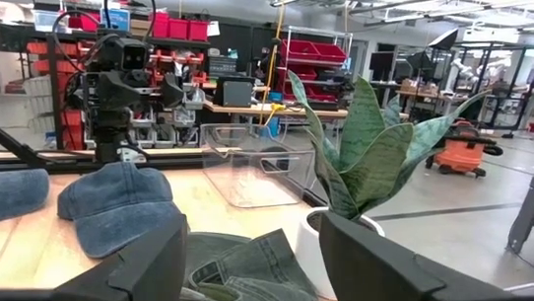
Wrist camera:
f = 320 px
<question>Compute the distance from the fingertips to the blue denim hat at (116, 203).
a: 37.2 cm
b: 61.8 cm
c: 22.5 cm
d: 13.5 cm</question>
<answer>a</answer>
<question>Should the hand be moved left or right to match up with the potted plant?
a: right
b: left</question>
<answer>a</answer>
